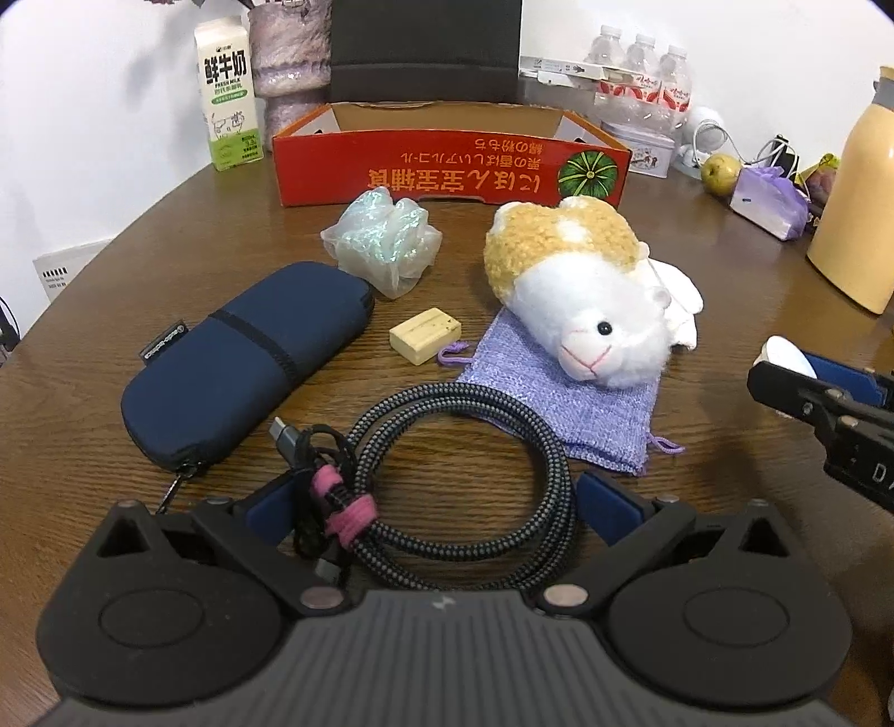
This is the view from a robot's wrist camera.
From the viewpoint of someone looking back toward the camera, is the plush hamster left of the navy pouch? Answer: yes
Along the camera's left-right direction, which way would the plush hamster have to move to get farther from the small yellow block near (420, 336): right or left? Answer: right
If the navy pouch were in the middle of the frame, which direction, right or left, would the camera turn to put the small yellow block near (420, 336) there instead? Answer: right
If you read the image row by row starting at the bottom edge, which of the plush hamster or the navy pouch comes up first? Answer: the navy pouch
